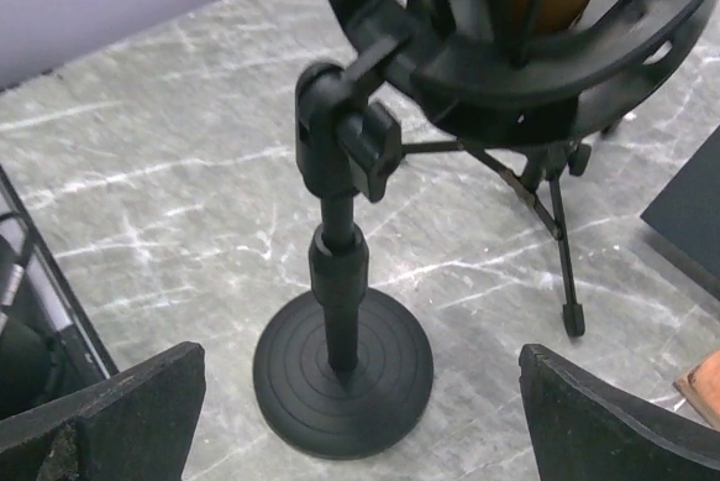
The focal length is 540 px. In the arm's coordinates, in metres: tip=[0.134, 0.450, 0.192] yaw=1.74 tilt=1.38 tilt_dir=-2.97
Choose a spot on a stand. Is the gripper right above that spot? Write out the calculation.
Stand: at (345, 390)
Spot straight below the gripper: (369, 474)
Gap right in the picture ≈ -0.014 m
Gap up in the picture ≈ 0.045 m
Picture right, in the arm's axes = (cos(yaw), sin(yaw)) = (cos(1.74), sin(1.74)) = (-0.168, 0.986)
Picture up, in the arm's axes = (-sin(yaw), cos(yaw)) = (-0.986, -0.168)
Move = gap right * picture right + gap up * picture up = -0.014 * (-0.168, 0.986) + 0.045 * (-0.986, -0.168) = (-0.042, -0.021) m
Target = tip + move = (0.134, 0.450) + (-0.042, -0.021) = (0.092, 0.429) m
Distance to move = sqrt((-0.042)^2 + (-0.021)^2) = 0.047 m
Lined up (within 0.02 m)? 0.047 >= 0.02, so no
